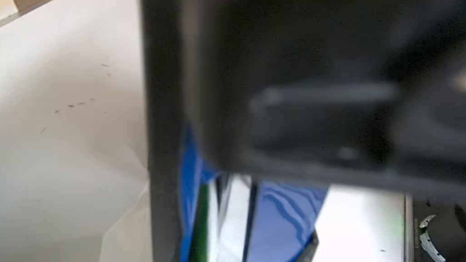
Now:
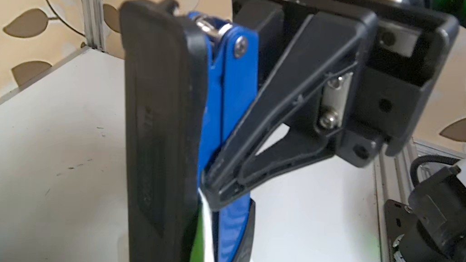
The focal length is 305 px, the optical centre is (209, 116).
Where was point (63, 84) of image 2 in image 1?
[68, 13]
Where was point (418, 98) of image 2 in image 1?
moved
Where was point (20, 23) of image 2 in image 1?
out of view
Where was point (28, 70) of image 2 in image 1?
out of view
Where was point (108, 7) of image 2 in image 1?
out of view
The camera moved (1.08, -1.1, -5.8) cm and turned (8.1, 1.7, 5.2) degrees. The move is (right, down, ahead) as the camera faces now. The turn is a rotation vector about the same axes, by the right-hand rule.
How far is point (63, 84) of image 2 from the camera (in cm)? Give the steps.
Match in image 1: (68, 13)
Lens distortion: small, but non-square pixels can throw off triangulation
Depth by eye ≈ 66.4 cm
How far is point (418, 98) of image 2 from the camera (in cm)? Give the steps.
Match in image 1: it moved, so can't triangulate
Depth by eye ≈ 14.0 cm
